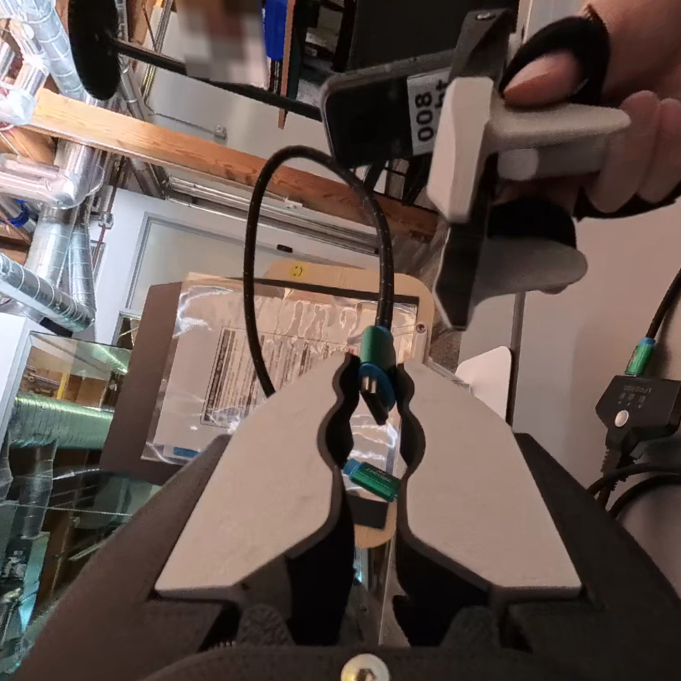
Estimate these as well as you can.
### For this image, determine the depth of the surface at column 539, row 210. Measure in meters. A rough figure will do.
Approx. 0.19 m.

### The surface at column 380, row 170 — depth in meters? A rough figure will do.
Approx. 2.54 m.

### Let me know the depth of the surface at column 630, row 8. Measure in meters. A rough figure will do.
Approx. 0.17 m.

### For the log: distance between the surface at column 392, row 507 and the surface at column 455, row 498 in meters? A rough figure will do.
Approx. 0.42 m.

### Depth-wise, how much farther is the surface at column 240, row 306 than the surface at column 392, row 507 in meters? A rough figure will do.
Approx. 0.10 m.

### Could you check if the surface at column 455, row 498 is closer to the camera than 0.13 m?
Yep.

